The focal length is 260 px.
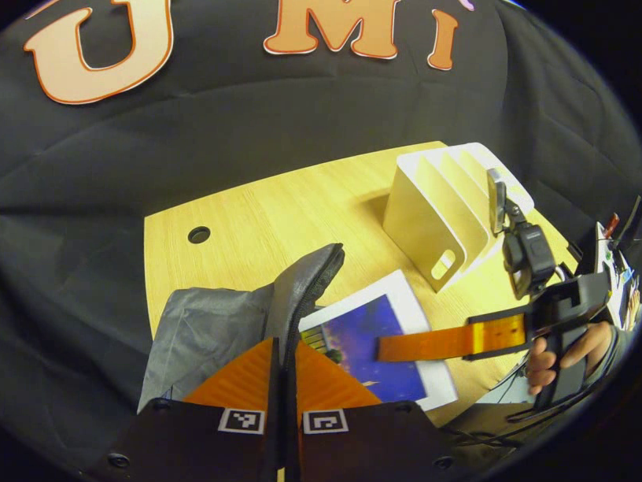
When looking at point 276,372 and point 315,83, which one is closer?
point 276,372

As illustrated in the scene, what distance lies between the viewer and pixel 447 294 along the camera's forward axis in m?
0.494

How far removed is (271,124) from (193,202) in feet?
1.064

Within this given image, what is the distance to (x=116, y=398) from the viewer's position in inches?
18.75

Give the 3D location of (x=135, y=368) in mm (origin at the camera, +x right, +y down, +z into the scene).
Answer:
(-594, 500, 569)

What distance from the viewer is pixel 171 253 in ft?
1.696

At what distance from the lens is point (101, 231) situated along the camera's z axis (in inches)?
20.14

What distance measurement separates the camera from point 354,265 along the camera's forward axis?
532 millimetres

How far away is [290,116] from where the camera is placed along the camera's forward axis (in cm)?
55.7

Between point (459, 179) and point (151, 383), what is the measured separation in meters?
0.768

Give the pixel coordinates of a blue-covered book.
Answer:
(363,335)

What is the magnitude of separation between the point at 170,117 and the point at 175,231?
1.066 feet

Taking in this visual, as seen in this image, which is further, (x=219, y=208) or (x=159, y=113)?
(x=219, y=208)

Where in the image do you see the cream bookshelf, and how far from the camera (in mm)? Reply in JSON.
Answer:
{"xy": [446, 210], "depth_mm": 490}

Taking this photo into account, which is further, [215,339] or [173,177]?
[173,177]

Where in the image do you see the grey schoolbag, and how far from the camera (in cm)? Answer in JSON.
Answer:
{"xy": [206, 332], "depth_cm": 36.4}

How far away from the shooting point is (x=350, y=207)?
0.651 meters

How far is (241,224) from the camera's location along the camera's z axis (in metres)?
0.592

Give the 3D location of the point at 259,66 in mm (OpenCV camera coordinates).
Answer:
(-113, -430, 410)

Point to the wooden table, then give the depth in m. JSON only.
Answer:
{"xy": [281, 210], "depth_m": 0.629}

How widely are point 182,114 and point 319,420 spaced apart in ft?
1.978
